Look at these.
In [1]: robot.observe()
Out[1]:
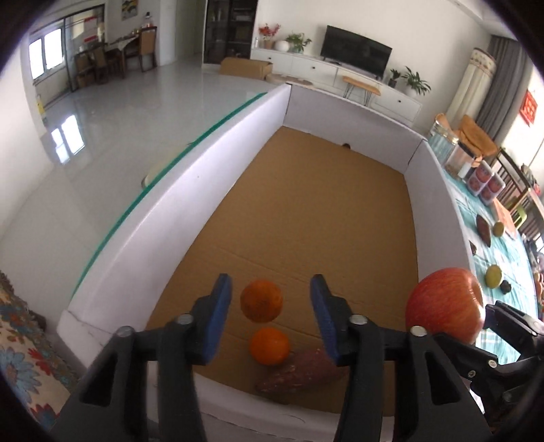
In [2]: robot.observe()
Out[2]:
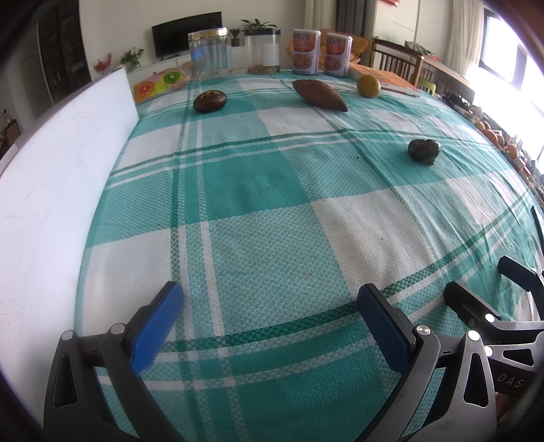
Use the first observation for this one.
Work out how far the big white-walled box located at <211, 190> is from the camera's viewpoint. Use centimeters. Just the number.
21.0
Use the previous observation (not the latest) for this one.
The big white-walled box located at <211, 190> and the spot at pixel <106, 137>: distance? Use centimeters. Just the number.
187.8
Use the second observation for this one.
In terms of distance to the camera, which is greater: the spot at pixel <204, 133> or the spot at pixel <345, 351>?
spot at pixel <204, 133>
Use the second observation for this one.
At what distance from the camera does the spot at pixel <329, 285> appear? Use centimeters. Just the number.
11.3
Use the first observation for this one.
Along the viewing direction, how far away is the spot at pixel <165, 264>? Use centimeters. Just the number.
16.8
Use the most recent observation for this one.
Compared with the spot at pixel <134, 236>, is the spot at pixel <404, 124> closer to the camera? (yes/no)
No.
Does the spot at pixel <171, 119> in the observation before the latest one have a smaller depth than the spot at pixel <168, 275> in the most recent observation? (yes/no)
No.
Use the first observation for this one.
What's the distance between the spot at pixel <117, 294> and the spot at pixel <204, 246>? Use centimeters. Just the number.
11.3
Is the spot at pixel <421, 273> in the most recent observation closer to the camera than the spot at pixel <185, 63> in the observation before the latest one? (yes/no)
Yes.
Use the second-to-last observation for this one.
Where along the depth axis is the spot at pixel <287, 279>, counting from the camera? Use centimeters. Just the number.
20.7
